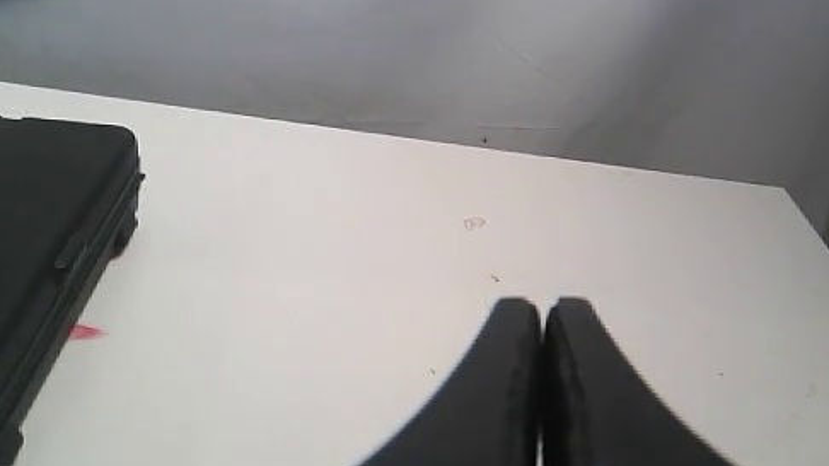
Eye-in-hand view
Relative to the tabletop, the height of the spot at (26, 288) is 56mm.
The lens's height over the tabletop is 288mm.
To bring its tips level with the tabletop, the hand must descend 209mm.
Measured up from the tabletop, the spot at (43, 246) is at 58mm.
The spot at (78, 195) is 57mm above the tabletop.
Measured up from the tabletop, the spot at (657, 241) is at 0mm.
